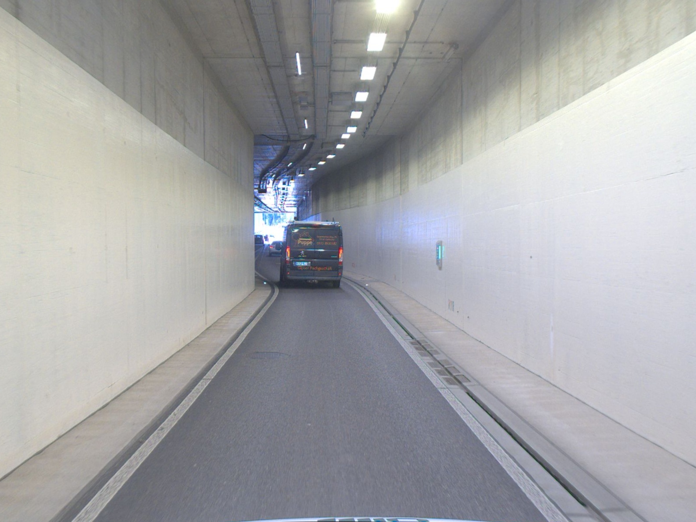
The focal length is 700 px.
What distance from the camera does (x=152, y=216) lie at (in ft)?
28.8

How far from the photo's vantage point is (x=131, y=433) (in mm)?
5839

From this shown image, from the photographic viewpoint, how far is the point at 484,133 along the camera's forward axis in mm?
11641

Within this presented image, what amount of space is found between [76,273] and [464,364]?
549 cm

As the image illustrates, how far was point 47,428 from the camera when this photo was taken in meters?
5.44

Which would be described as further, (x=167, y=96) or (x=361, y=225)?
(x=361, y=225)

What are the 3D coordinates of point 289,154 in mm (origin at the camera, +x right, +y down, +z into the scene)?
(-2404, -4226, 29029)

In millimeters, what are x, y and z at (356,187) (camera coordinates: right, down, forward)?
(408, -3351, 33682)

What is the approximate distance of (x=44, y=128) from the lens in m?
5.28

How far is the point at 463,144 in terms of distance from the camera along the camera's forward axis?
1329cm

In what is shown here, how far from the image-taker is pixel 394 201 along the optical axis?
24968mm

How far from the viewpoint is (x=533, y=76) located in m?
9.03

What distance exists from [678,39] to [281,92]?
10.9m

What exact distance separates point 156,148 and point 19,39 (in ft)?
13.5

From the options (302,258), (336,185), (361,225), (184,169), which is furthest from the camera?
(336,185)

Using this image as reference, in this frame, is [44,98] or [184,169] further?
[184,169]

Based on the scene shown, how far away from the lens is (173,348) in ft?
33.0

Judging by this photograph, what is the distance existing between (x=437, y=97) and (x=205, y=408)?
1115 centimetres

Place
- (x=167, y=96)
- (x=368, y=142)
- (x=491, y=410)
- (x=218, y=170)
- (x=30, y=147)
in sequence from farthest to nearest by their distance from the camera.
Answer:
(x=368, y=142) → (x=218, y=170) → (x=167, y=96) → (x=491, y=410) → (x=30, y=147)

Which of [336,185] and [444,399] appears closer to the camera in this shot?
[444,399]

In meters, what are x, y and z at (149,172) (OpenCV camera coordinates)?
(-2.46, -1.05, 8.66)

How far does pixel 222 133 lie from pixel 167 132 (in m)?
5.73

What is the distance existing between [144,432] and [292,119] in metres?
13.8
